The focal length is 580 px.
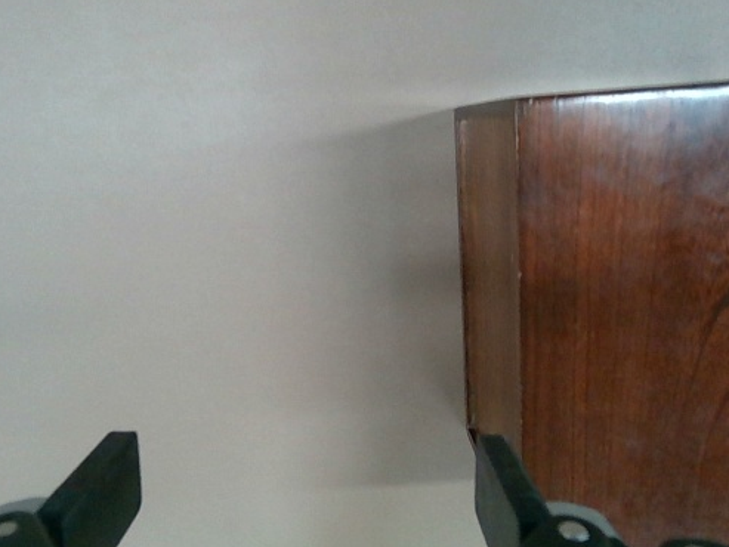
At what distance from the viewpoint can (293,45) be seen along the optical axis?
1.779 feet

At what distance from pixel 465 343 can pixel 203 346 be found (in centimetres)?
28.0

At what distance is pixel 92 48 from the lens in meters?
0.54

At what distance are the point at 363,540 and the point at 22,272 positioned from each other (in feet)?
1.58

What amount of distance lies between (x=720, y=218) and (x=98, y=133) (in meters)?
0.54

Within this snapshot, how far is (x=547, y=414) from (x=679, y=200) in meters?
0.17

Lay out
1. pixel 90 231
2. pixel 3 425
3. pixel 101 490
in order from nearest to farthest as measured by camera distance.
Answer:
pixel 101 490, pixel 90 231, pixel 3 425

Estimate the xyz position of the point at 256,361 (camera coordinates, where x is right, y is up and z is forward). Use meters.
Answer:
(-0.117, -0.095, 0.619)

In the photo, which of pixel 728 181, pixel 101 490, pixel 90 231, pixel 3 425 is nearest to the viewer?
pixel 101 490

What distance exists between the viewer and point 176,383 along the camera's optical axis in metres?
0.62

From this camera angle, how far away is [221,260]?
1.942 feet

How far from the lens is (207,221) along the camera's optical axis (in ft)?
1.91

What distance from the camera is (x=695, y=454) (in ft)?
1.37

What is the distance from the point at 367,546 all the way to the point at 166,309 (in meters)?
0.36

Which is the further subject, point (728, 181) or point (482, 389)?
point (482, 389)

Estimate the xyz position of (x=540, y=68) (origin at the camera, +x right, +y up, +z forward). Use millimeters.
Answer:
(171, 199, 553)

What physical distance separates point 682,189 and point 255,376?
442mm

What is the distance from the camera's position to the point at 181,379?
62.3 cm

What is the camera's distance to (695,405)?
1.337 feet

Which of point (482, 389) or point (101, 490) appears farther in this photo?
point (482, 389)

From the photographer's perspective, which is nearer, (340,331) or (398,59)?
(398,59)

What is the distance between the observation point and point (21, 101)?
1.796ft

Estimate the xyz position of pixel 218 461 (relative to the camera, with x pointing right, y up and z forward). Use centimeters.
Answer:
(-16.5, -21.2, 64.8)
